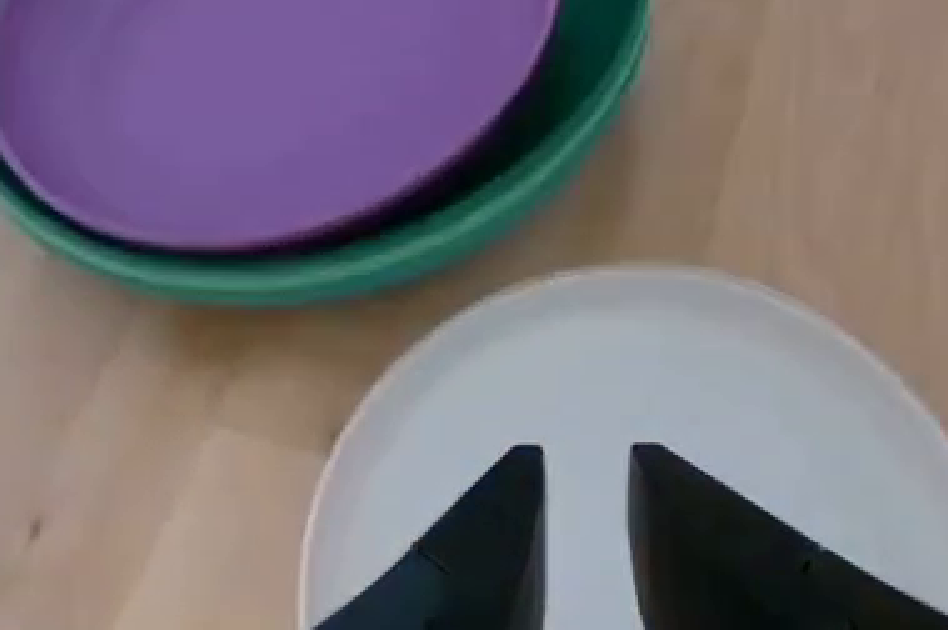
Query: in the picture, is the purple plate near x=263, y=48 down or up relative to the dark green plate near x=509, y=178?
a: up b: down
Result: a
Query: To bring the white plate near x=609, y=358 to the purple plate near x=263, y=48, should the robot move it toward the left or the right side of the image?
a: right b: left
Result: b
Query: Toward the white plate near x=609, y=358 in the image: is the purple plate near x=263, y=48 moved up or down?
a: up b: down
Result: b
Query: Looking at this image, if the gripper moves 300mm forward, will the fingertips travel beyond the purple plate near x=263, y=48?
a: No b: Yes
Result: b
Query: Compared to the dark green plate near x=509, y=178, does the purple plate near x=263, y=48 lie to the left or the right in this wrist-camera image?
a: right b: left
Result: b
